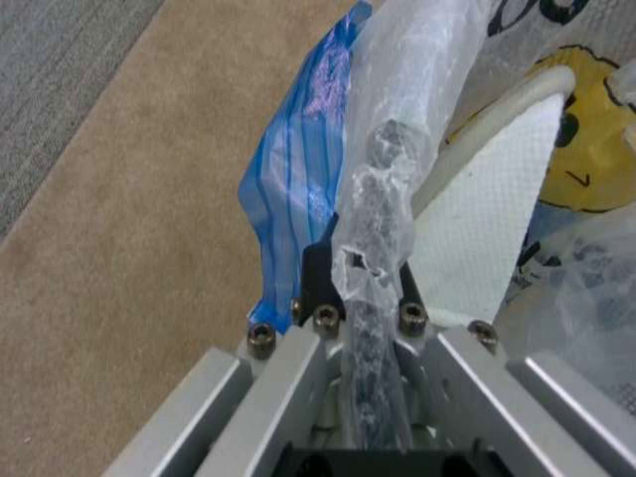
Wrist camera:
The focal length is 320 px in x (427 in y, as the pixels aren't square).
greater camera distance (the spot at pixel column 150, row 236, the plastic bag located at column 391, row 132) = spot at pixel column 150, row 236
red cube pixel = Red cube not visible.
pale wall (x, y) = Not in frame.
